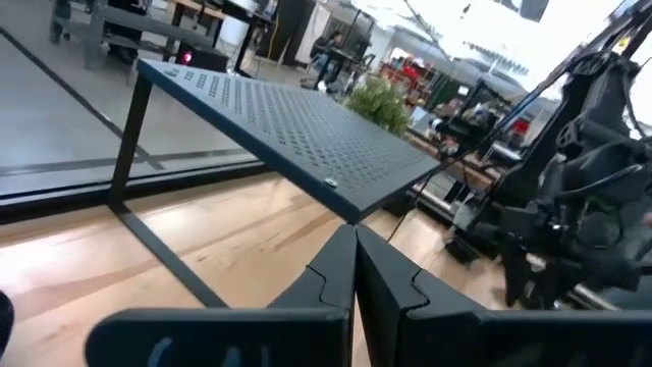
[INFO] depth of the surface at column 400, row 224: 62.5 centimetres
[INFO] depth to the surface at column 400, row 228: 61.1 centimetres
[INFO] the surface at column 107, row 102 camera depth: 266.5 centimetres
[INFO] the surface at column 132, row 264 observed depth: 27.8 centimetres
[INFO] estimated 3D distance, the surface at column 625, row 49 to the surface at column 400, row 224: 48.9 centimetres
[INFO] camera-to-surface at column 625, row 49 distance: 56.4 centimetres
